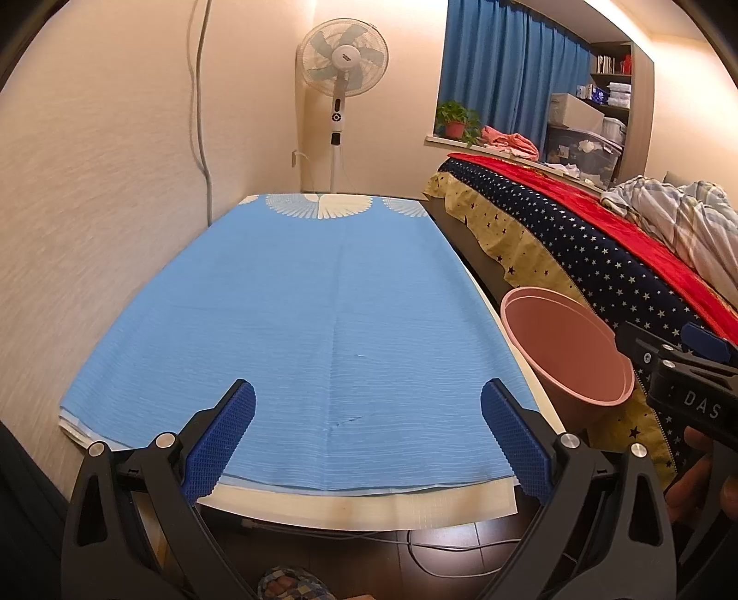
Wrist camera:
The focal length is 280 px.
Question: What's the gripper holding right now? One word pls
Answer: Nothing

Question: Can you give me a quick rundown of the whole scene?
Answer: It's an indoor room with a table under a blue cover in the middle and a standing fan behind it. On the right there's a pink bin next to a bed with star-patterned bedding. Blue curtains, a potted plant and some storage boxes are in the back.

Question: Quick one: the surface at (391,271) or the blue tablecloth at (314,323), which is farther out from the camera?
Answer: The surface at (391,271)

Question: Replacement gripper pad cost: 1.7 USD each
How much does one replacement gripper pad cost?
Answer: One replacement gripper pad costs 1.7 USD.

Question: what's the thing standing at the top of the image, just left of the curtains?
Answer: A white standing fan

